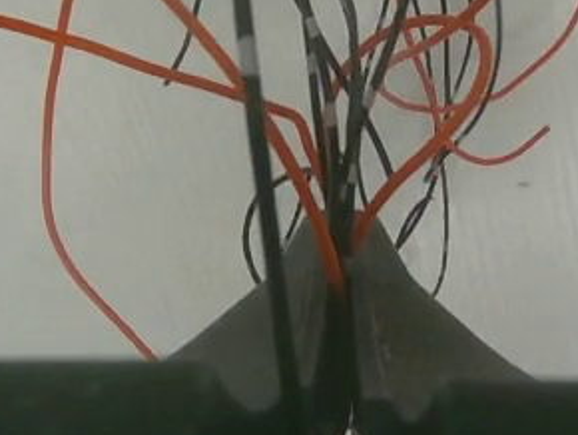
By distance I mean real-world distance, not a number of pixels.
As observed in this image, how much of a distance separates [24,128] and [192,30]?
3.42 inches

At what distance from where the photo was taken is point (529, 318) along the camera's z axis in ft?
1.03

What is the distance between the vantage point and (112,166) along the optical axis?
1.080ft

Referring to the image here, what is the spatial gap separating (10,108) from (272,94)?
11.5 centimetres

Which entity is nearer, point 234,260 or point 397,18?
point 397,18

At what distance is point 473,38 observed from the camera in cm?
28.3

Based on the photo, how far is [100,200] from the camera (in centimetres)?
33.5

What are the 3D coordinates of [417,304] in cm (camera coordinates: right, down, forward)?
(1.7, 1.1, 9.8)

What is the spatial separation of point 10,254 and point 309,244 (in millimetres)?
261

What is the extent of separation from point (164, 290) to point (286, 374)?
0.27 meters

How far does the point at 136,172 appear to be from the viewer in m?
0.33

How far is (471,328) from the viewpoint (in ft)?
1.04

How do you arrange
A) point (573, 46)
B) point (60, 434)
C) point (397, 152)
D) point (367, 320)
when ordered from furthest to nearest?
1. point (397, 152)
2. point (573, 46)
3. point (367, 320)
4. point (60, 434)

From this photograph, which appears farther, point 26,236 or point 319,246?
point 26,236

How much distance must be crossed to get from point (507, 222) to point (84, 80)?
7.18 inches

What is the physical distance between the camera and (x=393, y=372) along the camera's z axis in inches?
3.02

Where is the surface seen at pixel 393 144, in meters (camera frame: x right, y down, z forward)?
(0.042, -0.029, 0.301)

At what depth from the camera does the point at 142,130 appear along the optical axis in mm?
322

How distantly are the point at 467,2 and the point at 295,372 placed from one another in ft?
0.77

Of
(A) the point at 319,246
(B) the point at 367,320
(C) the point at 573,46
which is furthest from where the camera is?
(C) the point at 573,46

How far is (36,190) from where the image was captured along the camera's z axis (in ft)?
1.12

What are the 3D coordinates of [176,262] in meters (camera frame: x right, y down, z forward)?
(-0.047, 0.018, 0.335)

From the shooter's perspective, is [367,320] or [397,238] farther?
[397,238]
